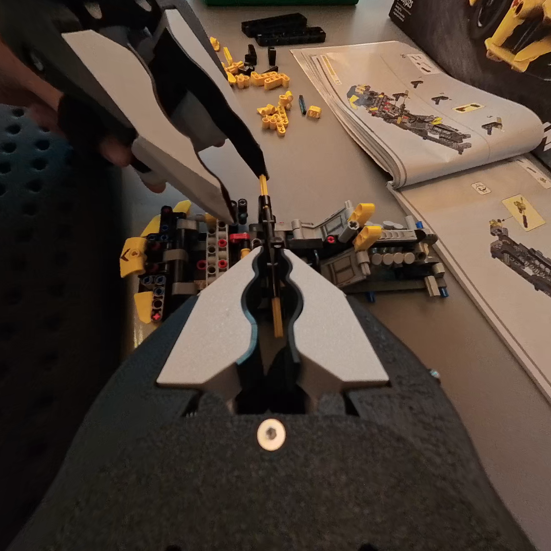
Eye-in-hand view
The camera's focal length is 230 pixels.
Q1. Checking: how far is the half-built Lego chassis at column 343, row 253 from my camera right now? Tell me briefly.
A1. The camera is 15.8 centimeters from the half-built Lego chassis at column 343, row 253.

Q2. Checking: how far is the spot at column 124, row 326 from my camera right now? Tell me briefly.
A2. The camera is 15.9 centimeters from the spot at column 124, row 326.

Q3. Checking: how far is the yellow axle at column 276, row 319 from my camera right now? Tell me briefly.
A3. The camera is 13.1 centimeters from the yellow axle at column 276, row 319.

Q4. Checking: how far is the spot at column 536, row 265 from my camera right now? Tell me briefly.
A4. The camera is 21.3 centimeters from the spot at column 536, row 265.

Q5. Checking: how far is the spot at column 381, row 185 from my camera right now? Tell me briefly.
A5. The camera is 23.8 centimeters from the spot at column 381, row 185.

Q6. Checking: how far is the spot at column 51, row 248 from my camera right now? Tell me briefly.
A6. The camera is 15.4 centimeters from the spot at column 51, row 248.

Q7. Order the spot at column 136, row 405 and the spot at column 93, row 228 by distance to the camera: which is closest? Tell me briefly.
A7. Should be the spot at column 136, row 405.

